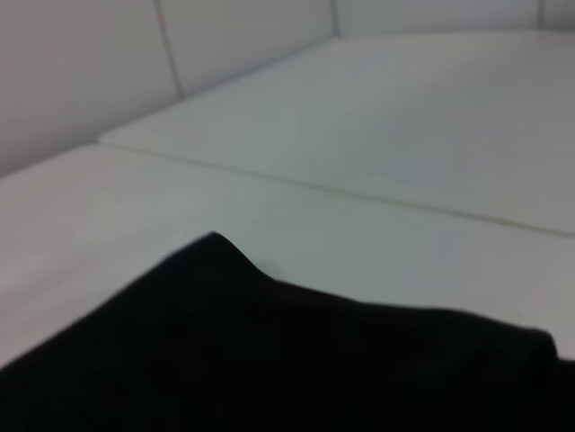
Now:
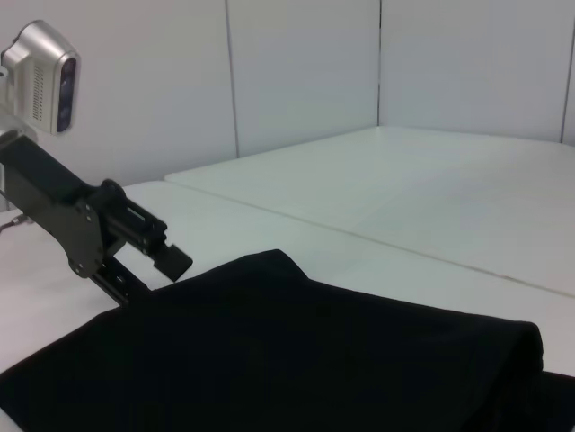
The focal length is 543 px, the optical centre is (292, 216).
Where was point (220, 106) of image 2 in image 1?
[148, 43]
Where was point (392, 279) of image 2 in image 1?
[365, 246]
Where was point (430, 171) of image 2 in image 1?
[399, 86]
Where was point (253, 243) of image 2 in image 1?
[199, 217]
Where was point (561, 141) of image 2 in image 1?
[541, 26]
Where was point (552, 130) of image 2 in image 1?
[529, 14]
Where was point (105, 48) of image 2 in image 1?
out of view
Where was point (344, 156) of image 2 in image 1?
[300, 80]
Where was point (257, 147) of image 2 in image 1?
[201, 83]
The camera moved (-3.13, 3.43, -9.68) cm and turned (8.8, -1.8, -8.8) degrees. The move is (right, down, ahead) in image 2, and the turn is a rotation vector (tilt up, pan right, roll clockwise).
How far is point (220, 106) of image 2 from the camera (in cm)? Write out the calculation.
Same point in image 1: (148, 43)
Lens distortion: small
Without the rotation = (148, 43) rotated by (-8.8, 1.8, 8.8) degrees = (192, 114)
Disparity in x = 192 − 220 = -28 px
Pixels from centre = 192 − 292 = -100 px
Depth = (focal length × move right − pixels from centre × move ahead) / disparity = (543 × (-3.13) − (-100) × (-9.68)) / (-28) = (-1699.59 − 968) / (-28) = -2667.59 / (-28) = 95.3 cm
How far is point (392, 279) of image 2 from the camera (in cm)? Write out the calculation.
Same point in image 1: (365, 246)
Lens distortion: small
Without the rotation = (365, 246) rotated by (-8.8, 1.8, 8.8) degrees = (372, 344)
Disparity in y = 344 − 279 = 65 px
Pixels from centre = 344 − 216 = 128 px
Depth = (focal length × move down − pixels from centre × move ahead) / disparity = (543 × 3.43 − 128 × (-9.68)) / 65 = (1862.49 − (-1239.04)) / 65 = 3101.53 / 65 = 47.7 cm
